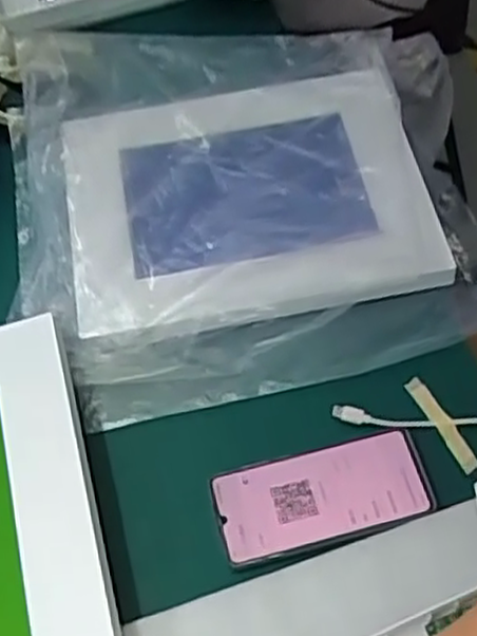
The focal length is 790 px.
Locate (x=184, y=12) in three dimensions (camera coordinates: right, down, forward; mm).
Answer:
(-58, -337, 946)

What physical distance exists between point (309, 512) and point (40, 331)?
0.244 m

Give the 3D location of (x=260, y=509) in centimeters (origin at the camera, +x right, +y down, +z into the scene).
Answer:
(1.5, 13.2, 53.1)

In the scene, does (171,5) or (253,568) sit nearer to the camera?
(253,568)

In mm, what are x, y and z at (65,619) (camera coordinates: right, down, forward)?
(-107, 187, 476)

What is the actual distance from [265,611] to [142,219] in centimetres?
34.6

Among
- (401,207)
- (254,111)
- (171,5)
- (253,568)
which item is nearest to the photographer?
(253,568)

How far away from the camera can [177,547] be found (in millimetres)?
563

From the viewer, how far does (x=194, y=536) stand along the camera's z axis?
1.866 feet

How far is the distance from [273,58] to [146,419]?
387mm

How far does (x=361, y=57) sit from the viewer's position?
78.4cm

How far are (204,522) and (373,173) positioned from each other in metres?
0.326

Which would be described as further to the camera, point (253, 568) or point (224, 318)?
point (224, 318)

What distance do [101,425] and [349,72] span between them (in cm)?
41.5

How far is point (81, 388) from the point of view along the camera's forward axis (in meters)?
0.609

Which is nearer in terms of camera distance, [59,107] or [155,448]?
[155,448]

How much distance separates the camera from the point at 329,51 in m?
0.799

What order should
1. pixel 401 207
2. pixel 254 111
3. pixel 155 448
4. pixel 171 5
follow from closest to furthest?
pixel 155 448 < pixel 401 207 < pixel 254 111 < pixel 171 5

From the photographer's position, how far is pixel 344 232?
639mm

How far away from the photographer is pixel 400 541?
51.0cm

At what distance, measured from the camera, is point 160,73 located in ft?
2.552

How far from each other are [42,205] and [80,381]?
15.9cm

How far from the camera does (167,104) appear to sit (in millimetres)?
774
